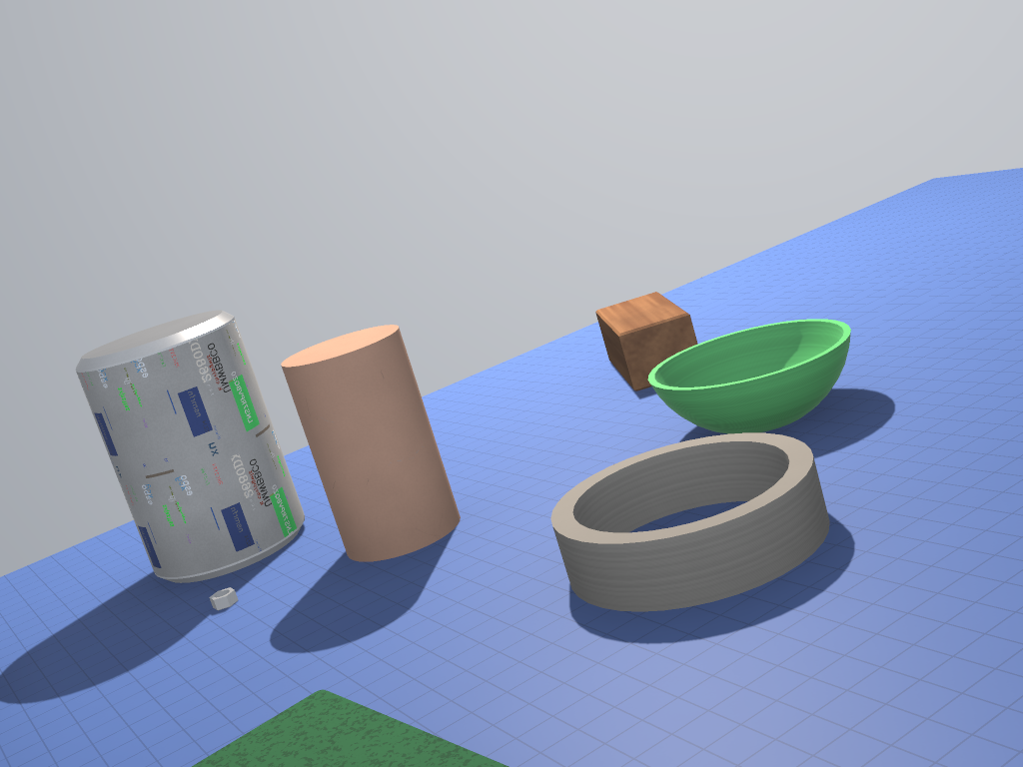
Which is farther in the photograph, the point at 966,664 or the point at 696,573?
the point at 696,573

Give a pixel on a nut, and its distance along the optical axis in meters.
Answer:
(224, 598), 0.509 meters

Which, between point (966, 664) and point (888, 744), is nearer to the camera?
point (888, 744)

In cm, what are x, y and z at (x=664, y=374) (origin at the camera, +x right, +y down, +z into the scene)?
(7.0, -0.4, 55.8)

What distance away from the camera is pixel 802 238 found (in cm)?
93.3

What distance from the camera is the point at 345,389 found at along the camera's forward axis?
0.492m

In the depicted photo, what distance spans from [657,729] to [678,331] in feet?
1.136

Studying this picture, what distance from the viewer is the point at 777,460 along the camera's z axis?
17.03 inches

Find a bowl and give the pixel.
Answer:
(750, 360)

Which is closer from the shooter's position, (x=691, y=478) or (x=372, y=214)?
(x=691, y=478)

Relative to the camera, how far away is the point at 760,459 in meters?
0.442

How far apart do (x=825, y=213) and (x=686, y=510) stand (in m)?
2.418

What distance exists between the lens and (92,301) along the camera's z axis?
3.312 m

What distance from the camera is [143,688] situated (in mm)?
452

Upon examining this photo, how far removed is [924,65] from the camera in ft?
8.571

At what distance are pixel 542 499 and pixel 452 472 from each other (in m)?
0.090

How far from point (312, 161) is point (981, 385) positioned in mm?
2679

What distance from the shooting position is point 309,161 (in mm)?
3033

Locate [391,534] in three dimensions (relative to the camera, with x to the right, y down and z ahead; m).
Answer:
(-0.050, 0.062, 0.506)
